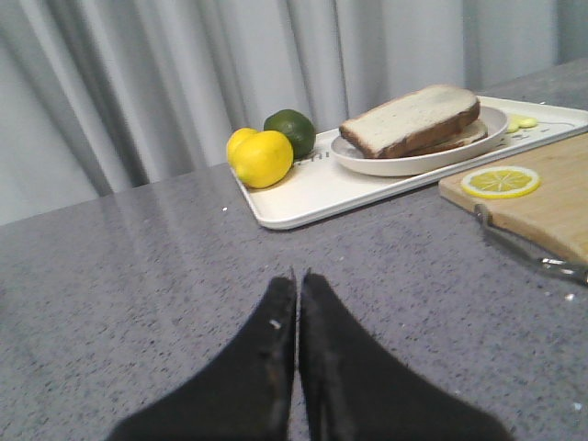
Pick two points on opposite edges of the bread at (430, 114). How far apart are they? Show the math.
Real size ≈ 13.8 cm
Edges: (352, 145), (477, 97)
Size in the image = √((477 − 352)² + (145 − 97)²) = 134 px
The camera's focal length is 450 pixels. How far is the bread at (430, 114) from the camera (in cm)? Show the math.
Distance = focal length × real size ÷ size in the image = 450 × 13.8 ÷ 134 = 46.3 cm
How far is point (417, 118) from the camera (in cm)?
48.2
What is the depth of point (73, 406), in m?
0.268
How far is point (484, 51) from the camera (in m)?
0.805
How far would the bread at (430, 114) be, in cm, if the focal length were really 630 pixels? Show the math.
Distance = focal length × real size ÷ size in the image = 630 × 13.8 ÷ 134 = 64.9 cm
